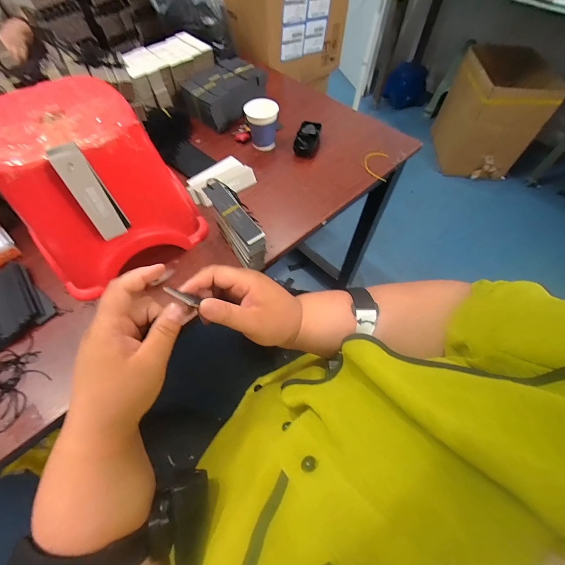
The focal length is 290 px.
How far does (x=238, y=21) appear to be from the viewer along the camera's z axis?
0.899 m

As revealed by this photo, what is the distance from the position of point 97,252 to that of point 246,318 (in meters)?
0.328

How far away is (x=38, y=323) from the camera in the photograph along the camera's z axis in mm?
456

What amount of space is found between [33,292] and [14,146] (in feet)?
0.803

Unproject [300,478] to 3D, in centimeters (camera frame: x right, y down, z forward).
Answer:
(1.3, 13.3, 19.4)

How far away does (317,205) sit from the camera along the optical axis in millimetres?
602

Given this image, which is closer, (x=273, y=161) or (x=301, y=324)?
(x=301, y=324)

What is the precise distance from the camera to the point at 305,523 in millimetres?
172

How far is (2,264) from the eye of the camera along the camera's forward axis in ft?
1.682

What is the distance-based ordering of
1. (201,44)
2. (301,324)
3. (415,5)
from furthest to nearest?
(415,5), (201,44), (301,324)

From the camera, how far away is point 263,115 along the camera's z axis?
63.1 cm

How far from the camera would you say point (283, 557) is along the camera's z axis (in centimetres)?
16.3

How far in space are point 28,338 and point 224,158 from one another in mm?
508

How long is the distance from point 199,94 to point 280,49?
16.24 inches

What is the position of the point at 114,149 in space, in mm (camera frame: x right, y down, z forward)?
(-222, -176, 378)

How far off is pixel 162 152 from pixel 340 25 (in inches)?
32.91

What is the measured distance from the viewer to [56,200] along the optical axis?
0.378m

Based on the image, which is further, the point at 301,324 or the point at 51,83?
the point at 51,83

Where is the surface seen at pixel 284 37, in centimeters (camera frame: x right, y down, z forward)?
(0.7, -77.2, 89.7)

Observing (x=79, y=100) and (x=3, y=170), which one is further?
(x=79, y=100)

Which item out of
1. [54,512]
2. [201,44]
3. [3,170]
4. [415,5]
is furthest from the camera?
[415,5]

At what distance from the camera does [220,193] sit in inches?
18.74

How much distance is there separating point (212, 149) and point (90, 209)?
15.83 inches
